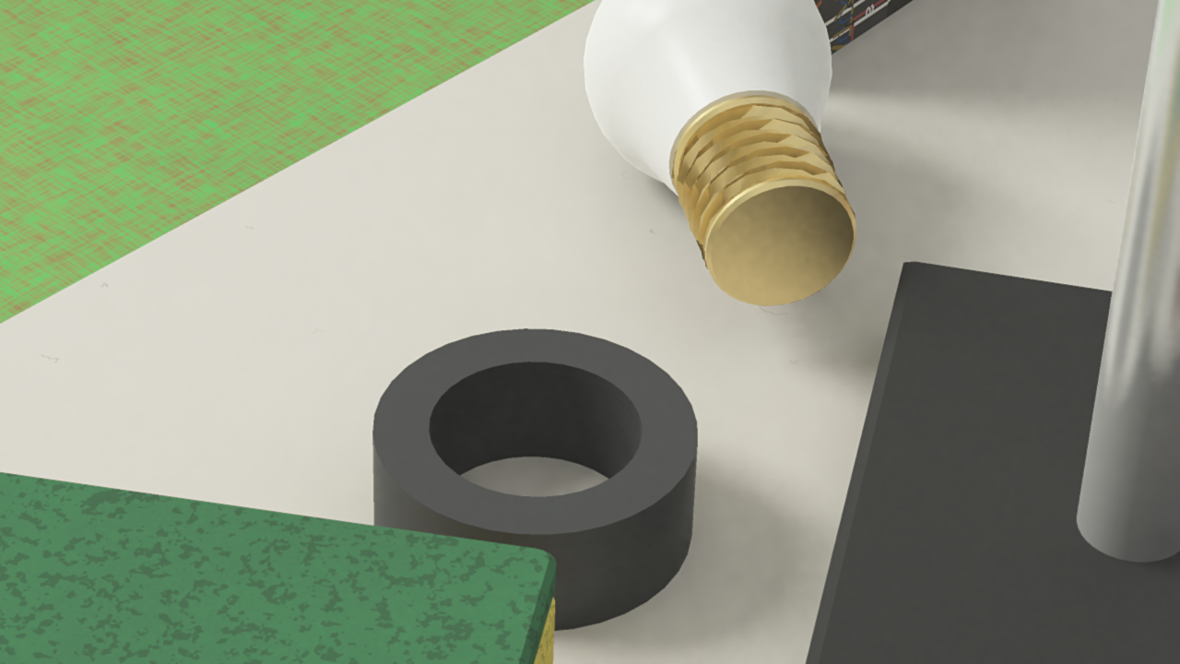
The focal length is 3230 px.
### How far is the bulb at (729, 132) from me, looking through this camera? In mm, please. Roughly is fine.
About 525 millimetres.

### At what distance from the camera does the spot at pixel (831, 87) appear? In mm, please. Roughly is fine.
About 596 millimetres.

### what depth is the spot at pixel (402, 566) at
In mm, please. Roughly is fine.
About 431 millimetres.

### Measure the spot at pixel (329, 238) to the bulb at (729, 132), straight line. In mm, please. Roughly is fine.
About 75 millimetres.

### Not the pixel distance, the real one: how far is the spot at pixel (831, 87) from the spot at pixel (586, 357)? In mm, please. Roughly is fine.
About 118 millimetres.

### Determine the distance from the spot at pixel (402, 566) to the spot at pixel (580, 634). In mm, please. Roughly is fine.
About 53 millimetres.

